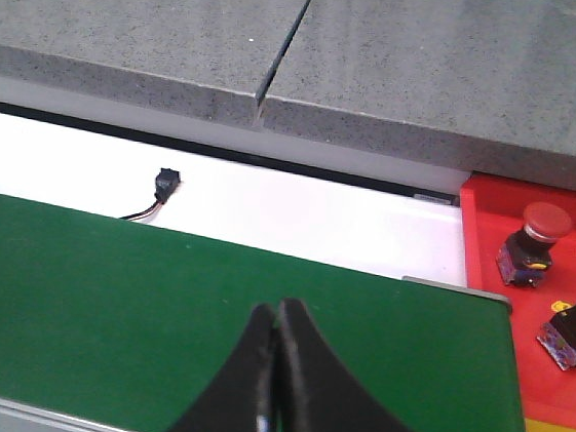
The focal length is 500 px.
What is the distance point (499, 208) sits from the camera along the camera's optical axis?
0.53 m

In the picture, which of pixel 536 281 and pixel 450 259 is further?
pixel 450 259

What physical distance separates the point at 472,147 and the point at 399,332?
0.22 metres

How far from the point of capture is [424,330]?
1.135 feet

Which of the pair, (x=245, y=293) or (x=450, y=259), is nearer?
(x=245, y=293)

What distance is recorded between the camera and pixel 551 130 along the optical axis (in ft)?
1.59

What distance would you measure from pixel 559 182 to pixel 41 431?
0.47 meters

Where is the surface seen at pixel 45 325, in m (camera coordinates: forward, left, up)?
(0.320, 0.154, -0.070)

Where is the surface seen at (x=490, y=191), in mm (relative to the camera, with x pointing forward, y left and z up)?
(513, -201, 25)

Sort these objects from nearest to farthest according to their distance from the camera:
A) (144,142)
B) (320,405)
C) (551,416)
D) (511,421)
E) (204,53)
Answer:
1. (320,405)
2. (511,421)
3. (551,416)
4. (204,53)
5. (144,142)

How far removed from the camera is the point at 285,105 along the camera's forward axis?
1.598 ft

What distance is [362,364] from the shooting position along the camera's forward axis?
324 mm

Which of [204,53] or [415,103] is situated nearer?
[415,103]

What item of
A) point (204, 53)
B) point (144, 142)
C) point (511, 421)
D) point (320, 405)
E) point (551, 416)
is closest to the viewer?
point (320, 405)

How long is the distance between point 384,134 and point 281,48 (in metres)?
0.16

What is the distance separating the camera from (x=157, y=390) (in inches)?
11.75

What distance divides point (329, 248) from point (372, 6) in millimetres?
368

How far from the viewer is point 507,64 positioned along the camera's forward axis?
1.903 feet

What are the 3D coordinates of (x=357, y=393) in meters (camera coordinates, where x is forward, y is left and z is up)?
(0.077, -0.010, -0.026)

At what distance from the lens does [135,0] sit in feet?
2.02

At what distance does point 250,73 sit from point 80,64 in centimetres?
17.1

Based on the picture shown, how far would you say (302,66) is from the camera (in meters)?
0.54

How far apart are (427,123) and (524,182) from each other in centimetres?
11.2
